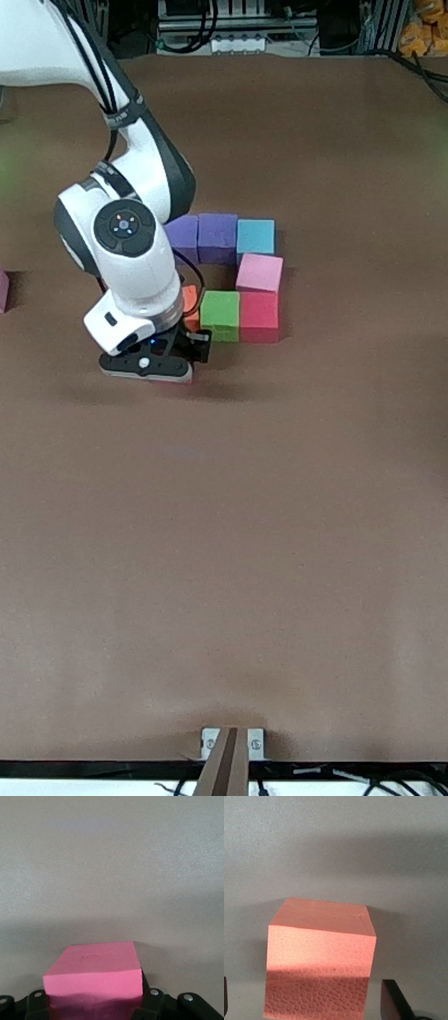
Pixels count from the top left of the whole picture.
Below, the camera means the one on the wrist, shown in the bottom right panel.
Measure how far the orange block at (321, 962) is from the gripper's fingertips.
Close to 0.032 m.
